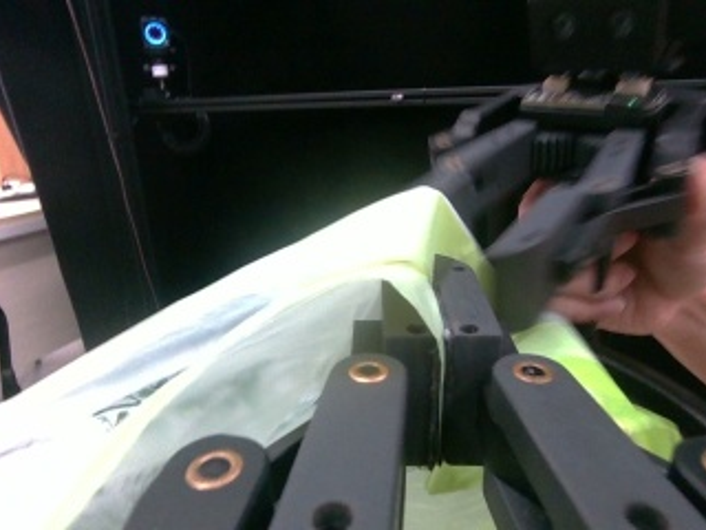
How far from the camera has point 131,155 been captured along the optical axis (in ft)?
4.805

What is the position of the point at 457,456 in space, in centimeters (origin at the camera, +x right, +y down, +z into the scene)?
(1.8, 3.3, 8.2)

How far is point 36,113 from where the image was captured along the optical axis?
1257 mm

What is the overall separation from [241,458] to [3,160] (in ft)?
13.761

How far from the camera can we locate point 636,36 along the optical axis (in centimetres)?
14.9

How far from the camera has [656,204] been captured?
12.8 cm

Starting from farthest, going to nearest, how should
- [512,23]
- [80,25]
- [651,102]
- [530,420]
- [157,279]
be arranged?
[157,279] → [80,25] → [512,23] → [651,102] → [530,420]

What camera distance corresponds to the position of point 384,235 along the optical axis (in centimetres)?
10.7

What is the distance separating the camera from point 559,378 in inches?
2.75

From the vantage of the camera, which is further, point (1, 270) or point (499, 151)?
point (1, 270)

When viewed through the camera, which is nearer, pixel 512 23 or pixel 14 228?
pixel 512 23

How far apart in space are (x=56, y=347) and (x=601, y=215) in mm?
1910

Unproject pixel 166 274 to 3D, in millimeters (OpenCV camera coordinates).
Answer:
(-622, 33, 1635)

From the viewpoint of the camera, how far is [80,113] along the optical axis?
1349 mm

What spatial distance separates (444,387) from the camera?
3.16 inches

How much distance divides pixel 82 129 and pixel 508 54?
1.146 meters

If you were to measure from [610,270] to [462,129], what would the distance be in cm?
8.4

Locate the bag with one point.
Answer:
[241, 365]
